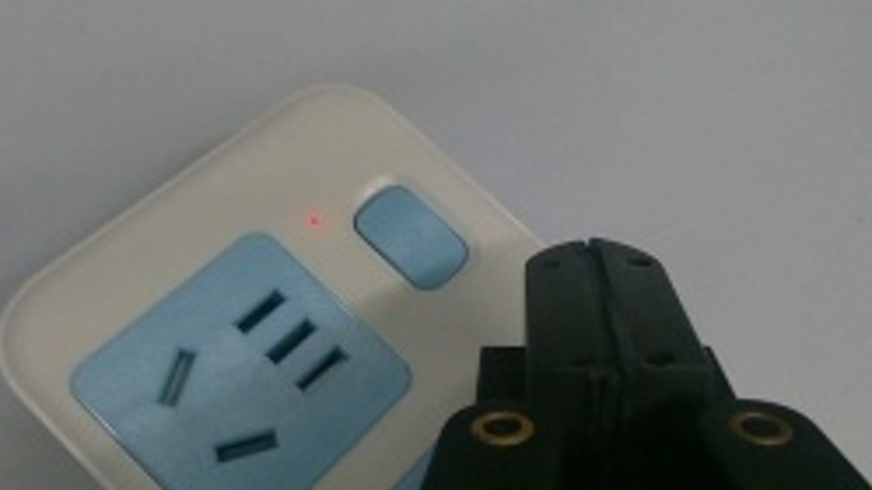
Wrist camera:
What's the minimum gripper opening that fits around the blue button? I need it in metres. Approx. 0.012 m
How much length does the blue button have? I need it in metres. Approx. 0.019 m
